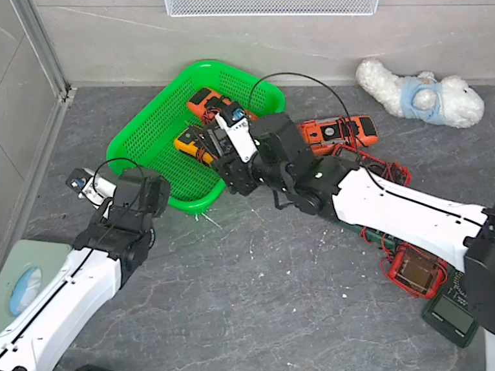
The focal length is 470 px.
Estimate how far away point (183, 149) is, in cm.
107.0
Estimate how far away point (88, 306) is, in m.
0.535
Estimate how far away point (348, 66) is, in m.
1.199
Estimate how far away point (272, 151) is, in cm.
66.0
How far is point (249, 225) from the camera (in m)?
0.978
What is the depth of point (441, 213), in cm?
53.2
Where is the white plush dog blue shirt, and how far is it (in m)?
(425, 97), 1.032 m
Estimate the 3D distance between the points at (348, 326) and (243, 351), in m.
0.192
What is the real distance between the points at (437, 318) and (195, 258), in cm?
45.8
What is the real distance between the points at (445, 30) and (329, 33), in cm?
27.8
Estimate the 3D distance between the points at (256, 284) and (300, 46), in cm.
58.2
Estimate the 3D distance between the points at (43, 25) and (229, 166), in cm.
66.8
